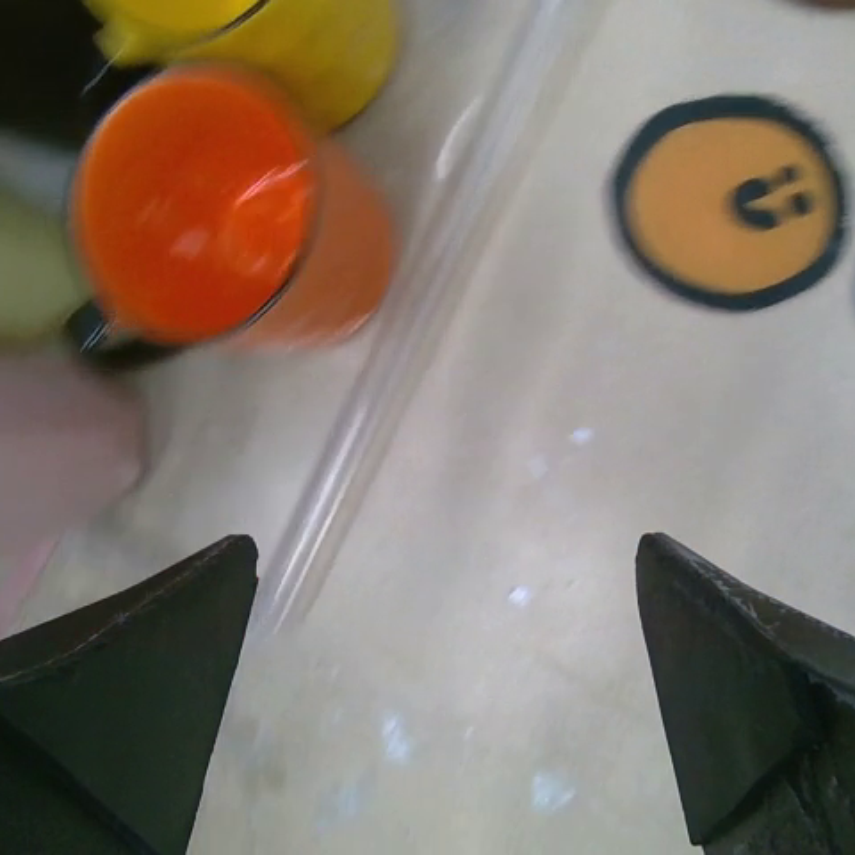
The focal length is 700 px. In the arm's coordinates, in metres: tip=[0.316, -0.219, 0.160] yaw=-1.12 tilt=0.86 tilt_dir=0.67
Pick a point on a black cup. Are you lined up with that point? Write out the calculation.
Black cup: at (24, 70)
Where the gripper would land if lowered vertically: (540, 494)
Error right in the picture ≈ -0.159 m
Error up in the picture ≈ 0.145 m
Picture right, in the arm's axes = (cos(yaw), sin(yaw)) = (cos(-1.12), sin(-1.12)) = (0.436, -0.900)
Picture up, in the arm's axes = (-sin(yaw), cos(yaw)) = (0.900, 0.436)
Move = error right × picture right + error up × picture up = -0.159 × (0.436, -0.900) + 0.145 × (0.900, 0.436) = (0.061, 0.206) m
Goal = tip + move = (0.316, -0.219) + (0.061, 0.206) = (0.377, -0.013) m
Length of the move = √(0.061² + 0.206²) = 0.215 m
Lined up (within 0.02 m)? 0.215 ≥ 0.02, so no
